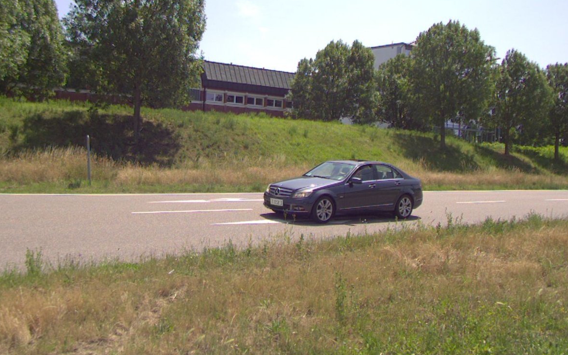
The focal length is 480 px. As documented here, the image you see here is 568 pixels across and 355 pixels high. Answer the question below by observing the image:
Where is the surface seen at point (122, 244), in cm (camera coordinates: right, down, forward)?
(-253, 102, 725)

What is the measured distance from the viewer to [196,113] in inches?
1252

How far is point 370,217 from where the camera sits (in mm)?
11949

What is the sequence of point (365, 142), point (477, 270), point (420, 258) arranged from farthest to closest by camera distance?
point (365, 142) > point (420, 258) > point (477, 270)

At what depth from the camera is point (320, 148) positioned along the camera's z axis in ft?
107

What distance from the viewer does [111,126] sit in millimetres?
26428

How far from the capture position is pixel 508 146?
51.7 metres

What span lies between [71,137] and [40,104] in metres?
4.11

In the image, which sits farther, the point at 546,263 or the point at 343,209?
the point at 343,209

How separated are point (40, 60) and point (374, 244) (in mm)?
29884

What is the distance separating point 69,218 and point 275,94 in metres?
46.0

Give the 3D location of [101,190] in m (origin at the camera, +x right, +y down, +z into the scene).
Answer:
(-5.60, 0.39, 14.02)

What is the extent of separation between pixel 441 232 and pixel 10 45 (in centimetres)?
2052

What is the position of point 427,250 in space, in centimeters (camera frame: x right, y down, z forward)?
(197, 97, 704)

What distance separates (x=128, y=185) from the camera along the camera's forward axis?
15370 millimetres

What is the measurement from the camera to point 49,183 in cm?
1423

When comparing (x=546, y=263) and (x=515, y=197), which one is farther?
(x=515, y=197)

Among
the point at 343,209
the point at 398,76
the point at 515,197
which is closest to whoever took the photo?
the point at 343,209

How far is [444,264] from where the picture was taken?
19.7 ft

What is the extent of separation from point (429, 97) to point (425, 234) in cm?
3896

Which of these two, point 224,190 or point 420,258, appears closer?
point 420,258

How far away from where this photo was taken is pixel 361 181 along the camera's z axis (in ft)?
39.5

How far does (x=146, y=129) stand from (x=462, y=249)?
2333 centimetres
